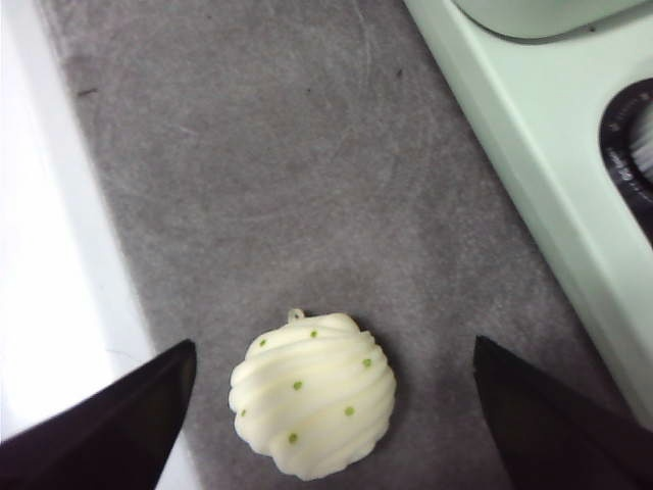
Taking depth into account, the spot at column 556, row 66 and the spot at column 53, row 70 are 213 mm apart.
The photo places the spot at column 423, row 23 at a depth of 180 mm.
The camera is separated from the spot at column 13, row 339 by 184 mm.
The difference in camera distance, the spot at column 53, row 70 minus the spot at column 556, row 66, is 62 mm.
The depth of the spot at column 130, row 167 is 202 mm.
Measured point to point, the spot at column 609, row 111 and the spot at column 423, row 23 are 76 mm apart.
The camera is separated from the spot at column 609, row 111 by 146 mm.
